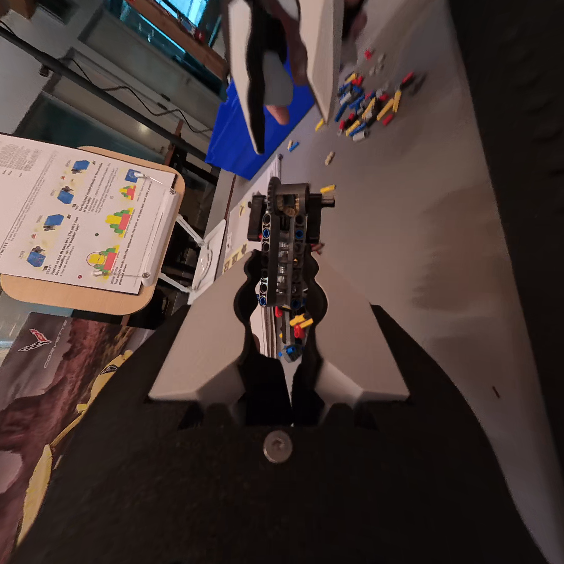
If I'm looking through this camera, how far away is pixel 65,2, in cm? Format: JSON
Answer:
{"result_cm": 364.5}
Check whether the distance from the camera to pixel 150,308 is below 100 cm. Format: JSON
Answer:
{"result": false}
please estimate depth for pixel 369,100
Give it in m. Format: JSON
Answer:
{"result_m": 0.274}
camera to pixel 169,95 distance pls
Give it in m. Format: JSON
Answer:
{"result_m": 4.501}
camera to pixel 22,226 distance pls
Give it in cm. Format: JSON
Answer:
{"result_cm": 43.0}
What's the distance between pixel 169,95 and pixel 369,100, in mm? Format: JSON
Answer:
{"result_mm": 5827}
